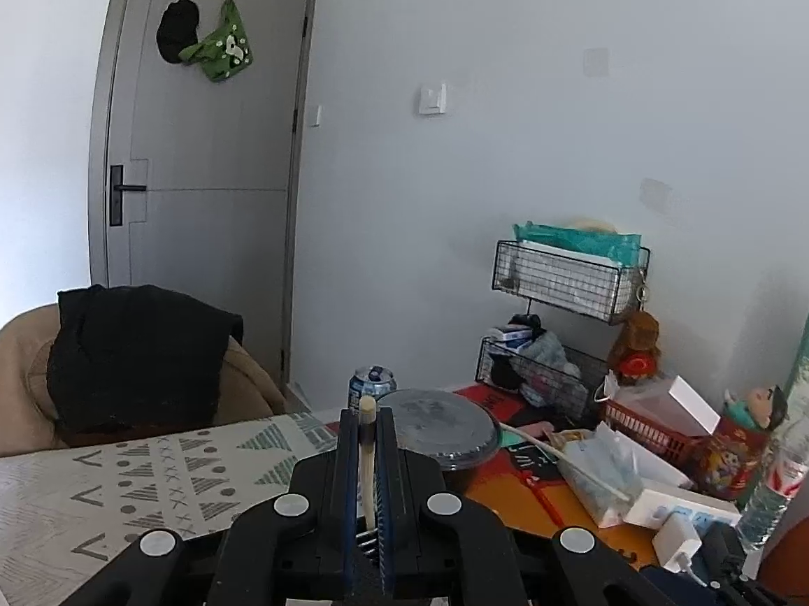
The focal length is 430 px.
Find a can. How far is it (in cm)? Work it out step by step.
Location: (375, 381)
Opposite edges: (348, 393), (392, 372)
Span in pixels = √((392 − 348)² + (393 − 372)²) = 49 px
Actual span ≈ 6.5 cm
Depth = focal length × actual span / span in pixels = 430 × 6.5 / 49 = 57.0 cm
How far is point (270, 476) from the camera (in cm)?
49.9
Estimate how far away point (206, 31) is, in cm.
136.0
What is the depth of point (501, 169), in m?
0.924
